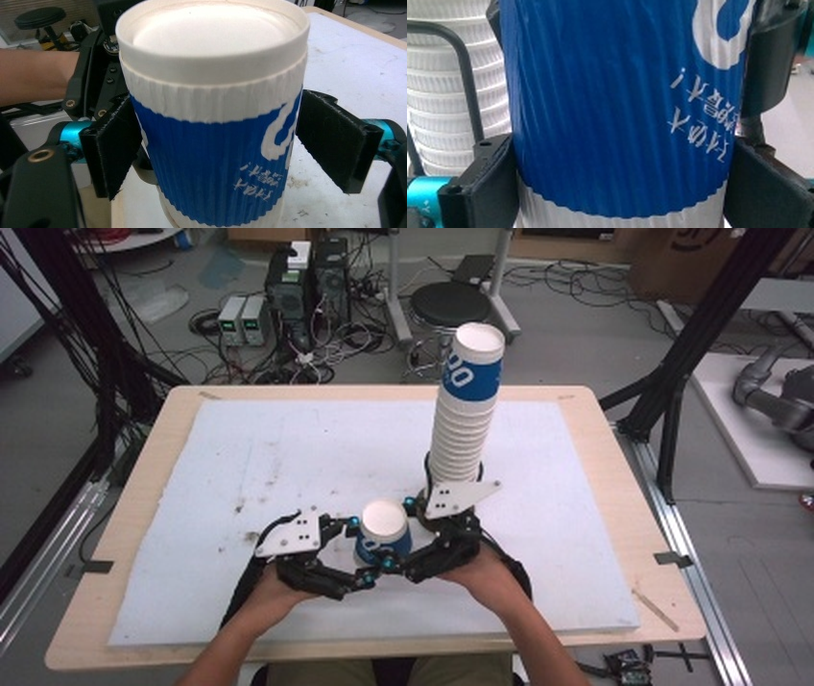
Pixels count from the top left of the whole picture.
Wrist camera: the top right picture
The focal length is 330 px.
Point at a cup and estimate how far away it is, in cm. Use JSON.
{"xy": [624, 124], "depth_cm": 6.8}
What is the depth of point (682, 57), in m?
0.06
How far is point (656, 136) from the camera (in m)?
0.07
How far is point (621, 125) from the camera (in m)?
0.07
